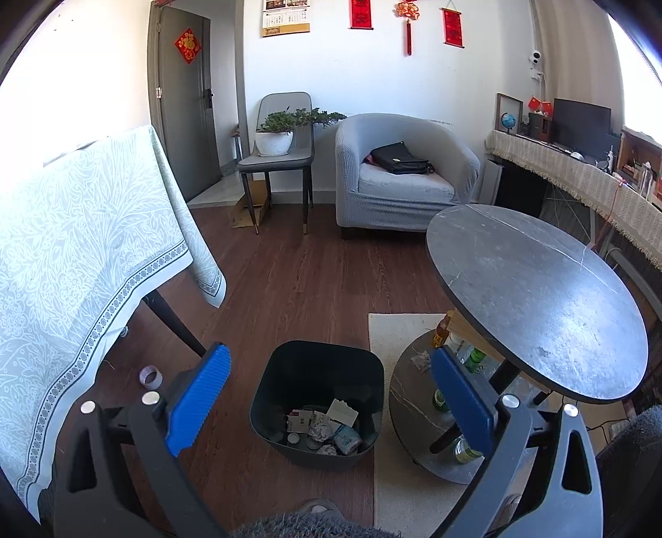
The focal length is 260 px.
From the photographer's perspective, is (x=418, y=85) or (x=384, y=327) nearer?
(x=384, y=327)

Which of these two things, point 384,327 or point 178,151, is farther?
point 178,151

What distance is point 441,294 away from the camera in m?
1.01

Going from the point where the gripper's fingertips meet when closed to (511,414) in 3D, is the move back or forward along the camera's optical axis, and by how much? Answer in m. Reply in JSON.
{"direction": "back", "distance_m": 0.073}

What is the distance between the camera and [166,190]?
1.286ft

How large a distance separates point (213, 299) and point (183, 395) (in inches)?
20.64

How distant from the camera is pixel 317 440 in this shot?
533 millimetres

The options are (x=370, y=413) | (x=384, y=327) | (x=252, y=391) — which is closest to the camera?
(x=370, y=413)

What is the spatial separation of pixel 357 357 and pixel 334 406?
0.701 ft

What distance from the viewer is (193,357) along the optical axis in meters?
0.77

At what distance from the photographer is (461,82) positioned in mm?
1167

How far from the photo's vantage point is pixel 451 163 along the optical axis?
42.91 inches

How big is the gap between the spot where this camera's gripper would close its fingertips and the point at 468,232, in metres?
0.35

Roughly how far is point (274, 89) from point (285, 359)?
164.2 centimetres

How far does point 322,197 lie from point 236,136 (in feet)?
5.97

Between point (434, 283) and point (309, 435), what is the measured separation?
2.692 feet

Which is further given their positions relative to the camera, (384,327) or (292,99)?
(292,99)

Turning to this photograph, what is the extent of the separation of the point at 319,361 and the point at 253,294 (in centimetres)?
60.5

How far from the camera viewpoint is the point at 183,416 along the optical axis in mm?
69

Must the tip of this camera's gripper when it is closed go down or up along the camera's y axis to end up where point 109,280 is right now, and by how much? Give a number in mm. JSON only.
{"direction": "up", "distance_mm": 25}

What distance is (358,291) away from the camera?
3.426 feet

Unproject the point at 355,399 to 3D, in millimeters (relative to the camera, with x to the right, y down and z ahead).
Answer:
(66, 316, 585)

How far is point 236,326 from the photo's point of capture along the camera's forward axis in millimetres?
891

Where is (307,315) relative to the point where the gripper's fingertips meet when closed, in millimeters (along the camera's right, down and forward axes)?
(-80, 120, 808)

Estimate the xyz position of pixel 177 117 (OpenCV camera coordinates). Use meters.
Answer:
(-1.353, -1.405, 1.653)

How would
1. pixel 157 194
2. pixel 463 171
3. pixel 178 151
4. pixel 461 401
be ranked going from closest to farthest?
1. pixel 461 401
2. pixel 157 194
3. pixel 463 171
4. pixel 178 151

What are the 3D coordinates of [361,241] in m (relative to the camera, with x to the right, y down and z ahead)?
(0.179, -0.178, 1.365)
